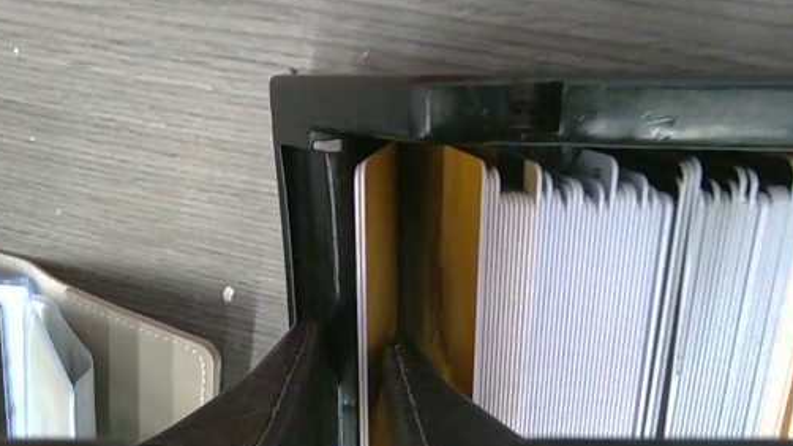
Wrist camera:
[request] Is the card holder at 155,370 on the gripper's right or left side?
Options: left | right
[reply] left
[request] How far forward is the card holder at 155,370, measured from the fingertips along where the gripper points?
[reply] 0.024 metres.
